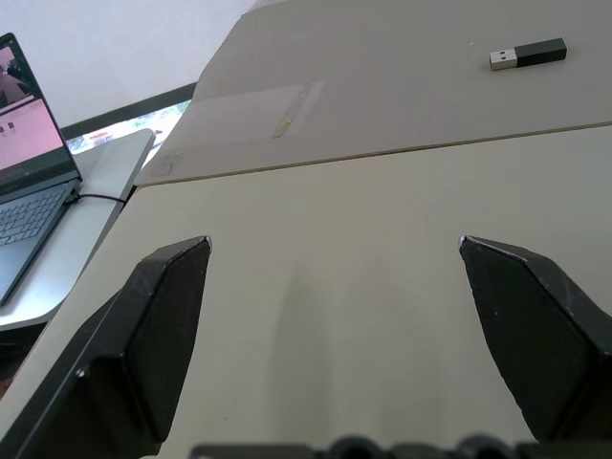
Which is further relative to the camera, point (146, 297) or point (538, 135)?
point (538, 135)

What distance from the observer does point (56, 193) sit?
0.608 metres

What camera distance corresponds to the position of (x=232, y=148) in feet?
0.850

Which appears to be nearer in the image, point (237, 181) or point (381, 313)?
point (381, 313)

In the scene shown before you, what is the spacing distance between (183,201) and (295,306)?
122 mm

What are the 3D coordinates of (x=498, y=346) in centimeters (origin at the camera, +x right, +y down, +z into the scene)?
(4.4, 2.6, 8.4)

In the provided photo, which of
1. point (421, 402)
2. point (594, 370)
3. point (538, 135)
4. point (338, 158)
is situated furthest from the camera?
point (338, 158)

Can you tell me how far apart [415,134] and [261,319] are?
127 mm

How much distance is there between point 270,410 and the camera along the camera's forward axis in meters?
0.123

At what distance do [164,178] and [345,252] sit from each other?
15.9 cm

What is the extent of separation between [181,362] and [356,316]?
0.074 metres

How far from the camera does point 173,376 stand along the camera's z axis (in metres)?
0.074

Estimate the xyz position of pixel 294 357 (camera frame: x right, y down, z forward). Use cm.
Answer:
(-0.4, 4.5, 13.5)

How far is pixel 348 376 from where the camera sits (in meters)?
0.123

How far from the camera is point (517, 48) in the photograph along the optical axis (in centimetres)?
21.8

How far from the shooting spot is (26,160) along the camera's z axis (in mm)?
592

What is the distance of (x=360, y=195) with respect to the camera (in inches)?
7.26

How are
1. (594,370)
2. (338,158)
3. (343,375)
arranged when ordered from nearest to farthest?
(594,370) → (343,375) → (338,158)

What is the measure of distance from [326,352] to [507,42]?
0.729ft

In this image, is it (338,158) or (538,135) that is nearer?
(538,135)

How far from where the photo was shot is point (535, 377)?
72mm

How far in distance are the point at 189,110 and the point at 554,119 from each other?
0.277 m

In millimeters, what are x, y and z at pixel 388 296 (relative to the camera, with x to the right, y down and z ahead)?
(30, 24, 137)
